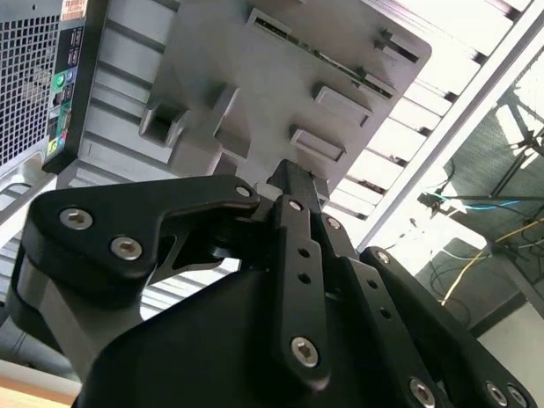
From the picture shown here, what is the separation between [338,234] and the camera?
0.126 m

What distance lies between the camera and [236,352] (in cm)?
6.7

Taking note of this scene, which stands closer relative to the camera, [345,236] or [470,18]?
[345,236]

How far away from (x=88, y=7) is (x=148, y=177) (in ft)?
0.575

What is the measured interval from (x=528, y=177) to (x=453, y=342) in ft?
4.877

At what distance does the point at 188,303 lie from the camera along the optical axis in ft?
0.240

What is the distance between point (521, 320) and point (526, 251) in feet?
1.173

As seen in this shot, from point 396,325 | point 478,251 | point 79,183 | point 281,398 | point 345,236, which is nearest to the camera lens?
point 281,398

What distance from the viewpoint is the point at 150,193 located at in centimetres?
9.4

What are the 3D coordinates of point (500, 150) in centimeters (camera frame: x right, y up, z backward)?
(81.1, 18.9, -123.1)

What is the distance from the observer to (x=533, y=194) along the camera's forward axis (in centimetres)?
131.2

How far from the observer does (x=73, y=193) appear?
3.18 inches

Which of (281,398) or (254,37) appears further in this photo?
(254,37)

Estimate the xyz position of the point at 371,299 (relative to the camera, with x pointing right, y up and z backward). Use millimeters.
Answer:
(26, -25, -90)

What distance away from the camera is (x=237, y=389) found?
61mm

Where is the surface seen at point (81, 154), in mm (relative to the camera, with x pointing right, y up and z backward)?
(-212, 55, -383)

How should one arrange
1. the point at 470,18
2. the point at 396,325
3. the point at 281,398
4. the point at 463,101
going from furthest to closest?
the point at 463,101
the point at 470,18
the point at 396,325
the point at 281,398

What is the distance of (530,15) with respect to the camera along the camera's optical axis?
0.976ft

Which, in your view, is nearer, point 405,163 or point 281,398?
point 281,398

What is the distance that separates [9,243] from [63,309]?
47.8 centimetres

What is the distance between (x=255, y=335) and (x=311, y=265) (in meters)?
0.027

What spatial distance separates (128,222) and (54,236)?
0.64 inches

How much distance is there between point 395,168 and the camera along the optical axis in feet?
1.252
